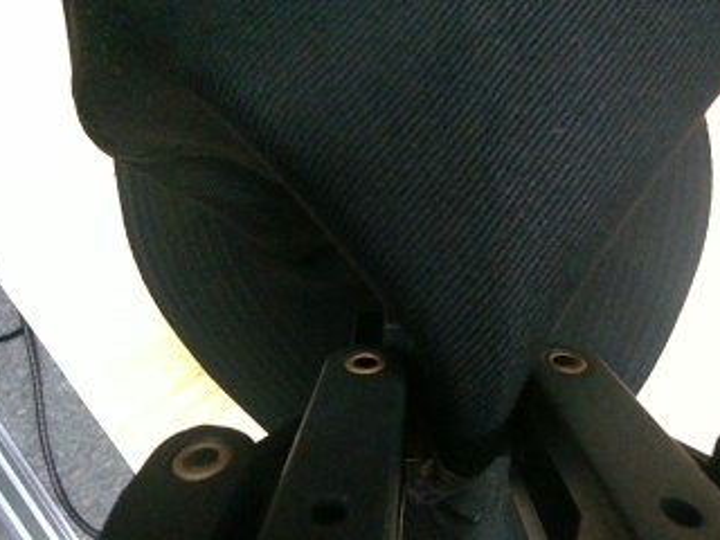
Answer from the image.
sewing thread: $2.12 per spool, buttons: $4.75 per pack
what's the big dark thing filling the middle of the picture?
a dark cap with a brim
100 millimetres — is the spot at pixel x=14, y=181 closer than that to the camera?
No
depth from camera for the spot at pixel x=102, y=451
931 millimetres
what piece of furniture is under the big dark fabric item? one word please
table
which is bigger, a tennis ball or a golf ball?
a tennis ball
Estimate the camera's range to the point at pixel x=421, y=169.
66 millimetres
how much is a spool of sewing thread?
a spool of sewing thread is $2.12.
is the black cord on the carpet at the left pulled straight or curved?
it's curved.
